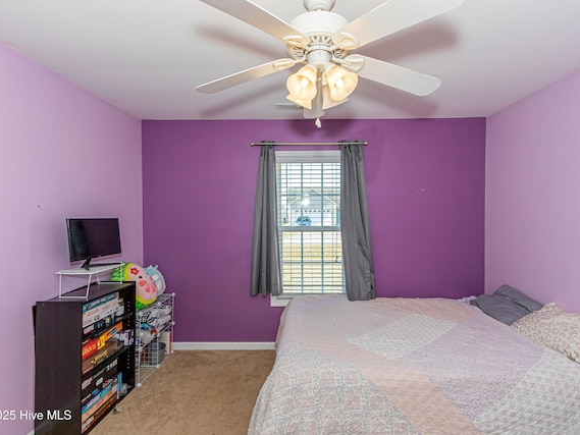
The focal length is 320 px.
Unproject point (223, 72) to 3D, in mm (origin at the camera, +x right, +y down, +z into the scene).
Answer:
(-472, -1041, 2338)

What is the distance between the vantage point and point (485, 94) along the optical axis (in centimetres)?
267

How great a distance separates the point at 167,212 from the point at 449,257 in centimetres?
308

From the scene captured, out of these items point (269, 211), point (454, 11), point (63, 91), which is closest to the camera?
point (454, 11)

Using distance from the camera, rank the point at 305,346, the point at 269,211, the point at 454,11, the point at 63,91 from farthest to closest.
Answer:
the point at 269,211
the point at 63,91
the point at 305,346
the point at 454,11

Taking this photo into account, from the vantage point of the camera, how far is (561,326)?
202cm

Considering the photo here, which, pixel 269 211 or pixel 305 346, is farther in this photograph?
pixel 269 211

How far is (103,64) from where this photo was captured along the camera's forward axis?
2261mm

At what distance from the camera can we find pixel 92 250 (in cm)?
253

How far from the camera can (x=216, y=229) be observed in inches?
139

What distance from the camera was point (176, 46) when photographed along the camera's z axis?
1990mm

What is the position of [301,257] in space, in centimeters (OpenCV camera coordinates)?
(13, 45, 360)

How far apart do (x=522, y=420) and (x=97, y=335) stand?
2.74 m

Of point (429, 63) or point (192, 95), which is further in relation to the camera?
point (192, 95)

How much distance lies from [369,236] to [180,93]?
2.21m

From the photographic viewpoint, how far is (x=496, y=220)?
316cm

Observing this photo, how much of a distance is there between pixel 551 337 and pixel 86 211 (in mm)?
3535

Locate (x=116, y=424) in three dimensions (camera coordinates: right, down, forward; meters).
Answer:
(-1.23, 1.48, 2.36)

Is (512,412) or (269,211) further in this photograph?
(269,211)

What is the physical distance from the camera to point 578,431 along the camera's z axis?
167cm

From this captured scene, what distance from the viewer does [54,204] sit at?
239cm

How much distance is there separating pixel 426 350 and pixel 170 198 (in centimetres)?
286

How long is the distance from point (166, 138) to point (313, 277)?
221 cm
